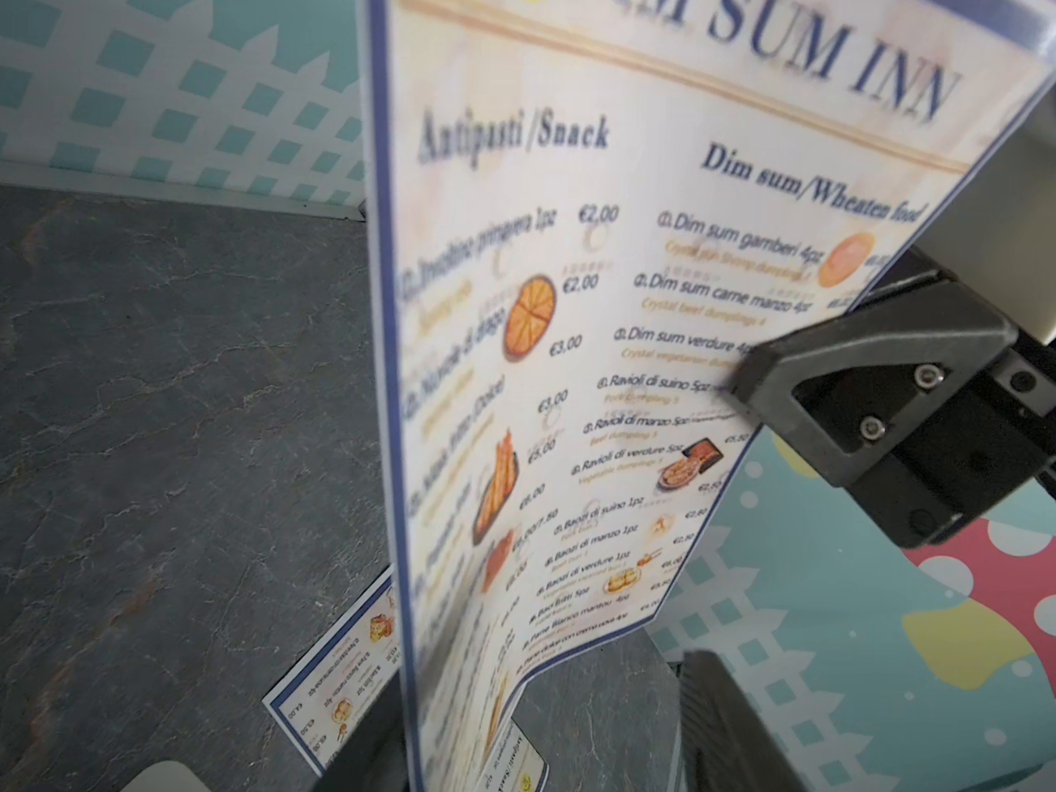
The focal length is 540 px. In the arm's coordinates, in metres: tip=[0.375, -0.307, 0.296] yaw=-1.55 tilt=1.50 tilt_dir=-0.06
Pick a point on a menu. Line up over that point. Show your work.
Menu: at (684, 110)
Going straight down, the gripper lands at: (448, 748)
Gap right in the image ≈ -0.045 m, after correcting for the viewing angle (in raw pixels, the point is right of the landing spot)
Gap up in the image ≈ 0.042 m
Image right, in the arm's axes = (cos(yaw), sin(yaw)) = (cos(-1.55), sin(-1.55)) = (0.021, -1.000)
Image up, in the arm's axes = (-sin(yaw), cos(yaw)) = (1.000, 0.021)
Move = gap right * image right + gap up * image up = -0.045 * (0.021, -1.000) + 0.042 * (1.000, 0.021) = (0.041, 0.046) m
Goal = tip + move = (0.375, -0.307) + (0.041, 0.046) = (0.416, -0.261) m
Length of the move = sqrt(0.041^2 + 0.046^2) = 0.062 m
Lined up before moving (within 0.02 m)? 0.062 >= 0.02, so no
